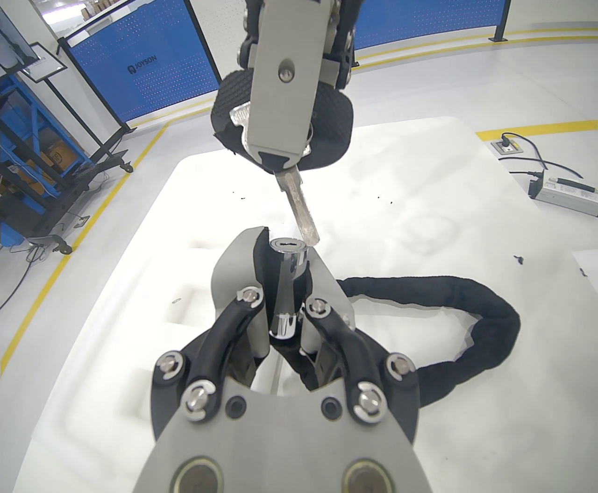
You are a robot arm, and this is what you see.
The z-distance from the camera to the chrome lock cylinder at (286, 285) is 112 millimeters.
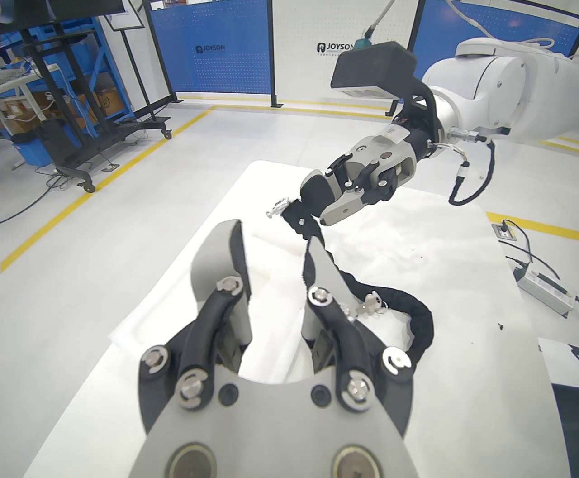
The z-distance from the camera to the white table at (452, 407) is 238 millimeters.
